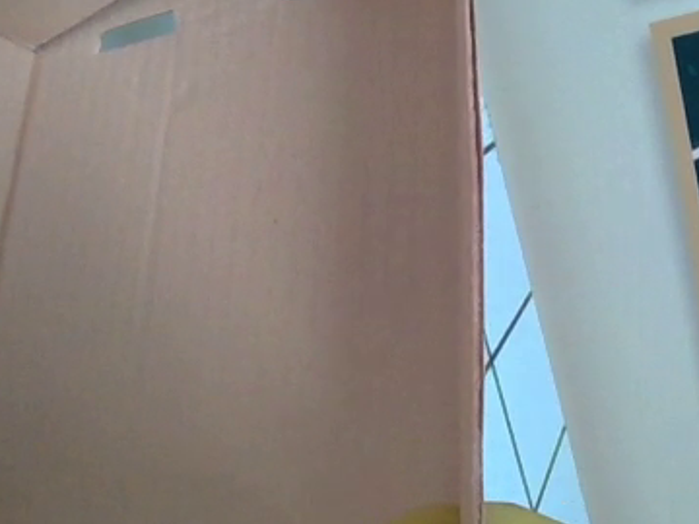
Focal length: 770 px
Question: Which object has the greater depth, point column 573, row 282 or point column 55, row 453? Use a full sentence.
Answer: Of point column 573, row 282 and point column 55, row 453, the one farther from the camera is point column 573, row 282.

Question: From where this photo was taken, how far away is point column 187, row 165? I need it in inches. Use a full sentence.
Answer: Relative to the camera, point column 187, row 165 sits at a depth of 6.2 in.

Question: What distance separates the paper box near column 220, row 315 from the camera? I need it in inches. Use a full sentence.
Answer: Along the camera's viewing axis, the paper box near column 220, row 315 is 5.8 in out.

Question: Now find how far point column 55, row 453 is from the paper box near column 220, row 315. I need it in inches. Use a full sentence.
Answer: The vector from the paper box near column 220, row 315 to point column 55, row 453 has a length of 1.5 in.

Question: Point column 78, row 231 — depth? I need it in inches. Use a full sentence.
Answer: From where the picture was taken, point column 78, row 231 is about 6.3 in away.

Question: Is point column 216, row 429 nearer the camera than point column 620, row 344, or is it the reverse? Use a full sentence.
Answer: Comparing point column 216, row 429 with point column 620, row 344, the nearer to the camera is point column 216, row 429.

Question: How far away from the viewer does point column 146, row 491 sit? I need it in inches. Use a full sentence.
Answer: The photo places point column 146, row 491 at a depth of 5.5 in.

